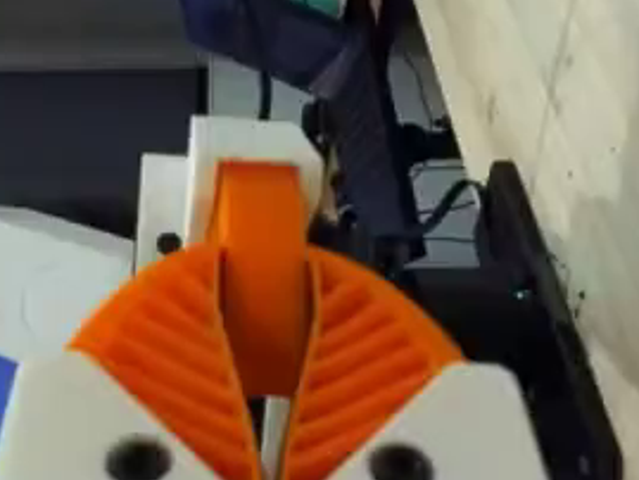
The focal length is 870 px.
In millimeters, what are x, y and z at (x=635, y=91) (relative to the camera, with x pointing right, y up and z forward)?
(127, 60, 363)

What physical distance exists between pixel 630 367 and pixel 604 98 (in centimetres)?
11.6

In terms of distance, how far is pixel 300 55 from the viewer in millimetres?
1007

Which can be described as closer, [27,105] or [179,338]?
[179,338]

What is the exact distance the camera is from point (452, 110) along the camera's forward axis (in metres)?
0.65

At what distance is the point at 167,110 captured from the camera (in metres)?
3.14

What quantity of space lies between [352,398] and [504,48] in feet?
1.41

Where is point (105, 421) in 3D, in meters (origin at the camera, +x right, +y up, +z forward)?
(-0.029, -0.025, 0.118)

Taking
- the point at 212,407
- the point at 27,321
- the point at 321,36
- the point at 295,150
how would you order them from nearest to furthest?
the point at 212,407, the point at 295,150, the point at 27,321, the point at 321,36

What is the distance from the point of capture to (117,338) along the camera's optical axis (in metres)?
0.14

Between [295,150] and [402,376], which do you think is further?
[295,150]

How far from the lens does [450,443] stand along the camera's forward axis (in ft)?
0.40

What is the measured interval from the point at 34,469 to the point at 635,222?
1.001 feet

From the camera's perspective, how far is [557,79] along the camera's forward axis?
444 mm

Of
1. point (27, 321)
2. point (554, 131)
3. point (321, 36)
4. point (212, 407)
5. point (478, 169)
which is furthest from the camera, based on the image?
point (321, 36)

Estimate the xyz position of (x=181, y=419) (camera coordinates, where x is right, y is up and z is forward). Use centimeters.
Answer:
(-1.9, -2.5, 12.2)

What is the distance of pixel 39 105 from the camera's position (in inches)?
122.21

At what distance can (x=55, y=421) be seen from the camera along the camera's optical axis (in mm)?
118

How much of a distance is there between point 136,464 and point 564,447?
335 mm

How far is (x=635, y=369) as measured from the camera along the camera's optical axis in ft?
1.21

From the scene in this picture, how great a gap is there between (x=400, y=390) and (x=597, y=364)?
0.976 ft

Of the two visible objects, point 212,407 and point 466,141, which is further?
point 466,141

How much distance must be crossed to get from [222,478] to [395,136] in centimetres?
80.2
